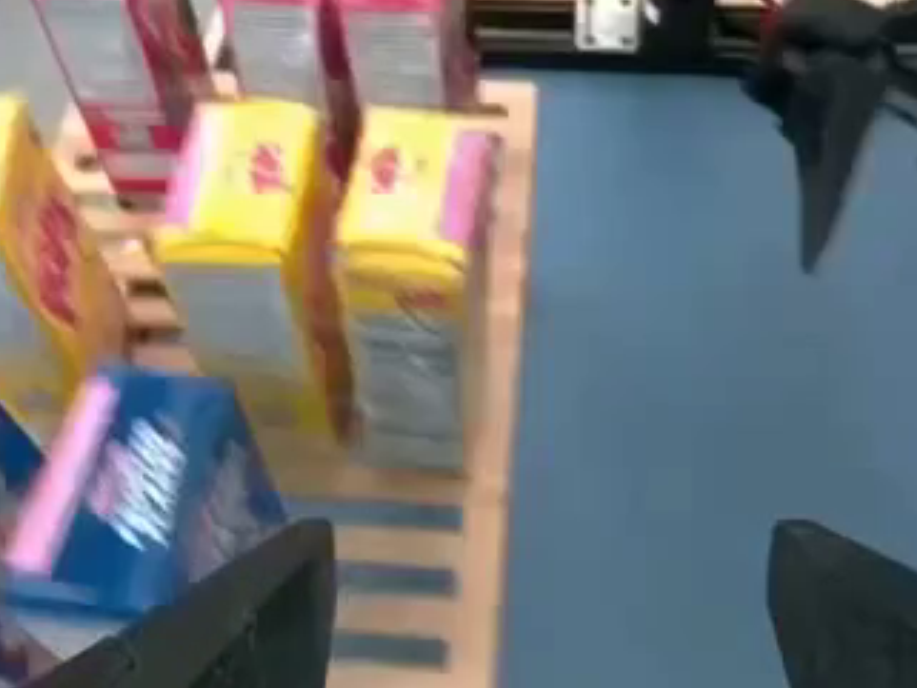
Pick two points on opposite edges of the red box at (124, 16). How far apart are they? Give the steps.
Real span ≈ 6.2 cm
Opposite edges: (49, 37), (187, 0)
Apparent span = √((187 - 49)² + (37 - 0)²) = 143 px
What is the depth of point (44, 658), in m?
0.318
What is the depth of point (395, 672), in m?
0.328
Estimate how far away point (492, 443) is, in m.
0.378
